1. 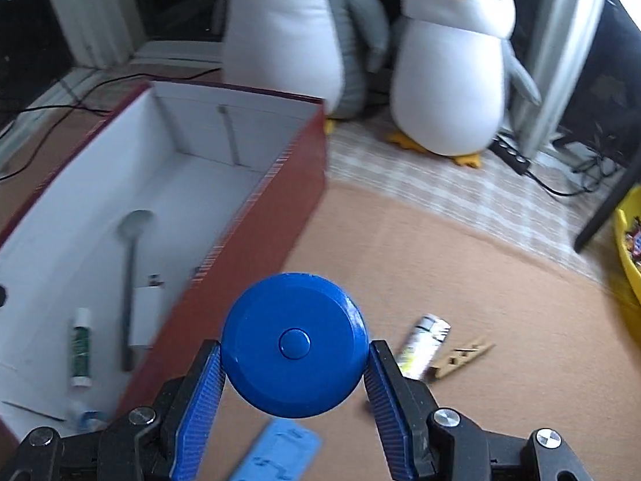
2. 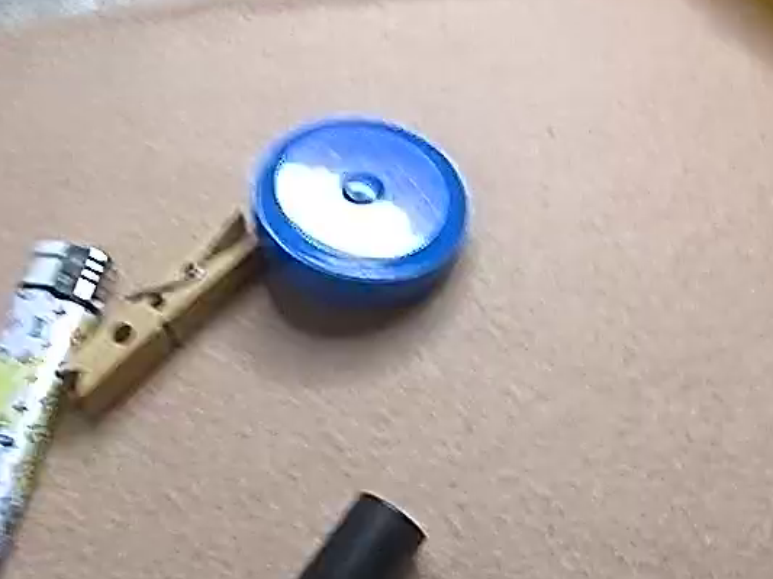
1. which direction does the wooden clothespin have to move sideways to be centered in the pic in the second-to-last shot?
left
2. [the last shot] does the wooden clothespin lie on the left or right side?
left
